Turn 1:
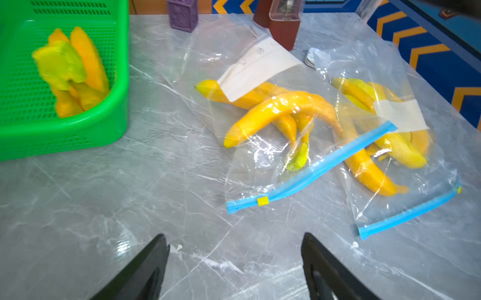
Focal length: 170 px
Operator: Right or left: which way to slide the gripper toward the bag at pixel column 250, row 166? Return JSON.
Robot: {"result": "right"}
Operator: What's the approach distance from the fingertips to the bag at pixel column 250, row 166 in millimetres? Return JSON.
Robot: {"result_mm": 171}
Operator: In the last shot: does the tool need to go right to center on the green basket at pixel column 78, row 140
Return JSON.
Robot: {"result": false}
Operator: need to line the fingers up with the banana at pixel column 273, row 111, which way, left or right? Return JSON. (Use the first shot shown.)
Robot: {"result": "right"}
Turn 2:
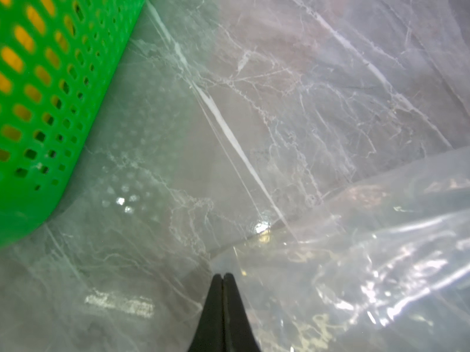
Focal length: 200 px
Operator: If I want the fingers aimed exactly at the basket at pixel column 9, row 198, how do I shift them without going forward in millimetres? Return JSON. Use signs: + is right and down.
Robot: {"right_mm": -86, "down_mm": -44}
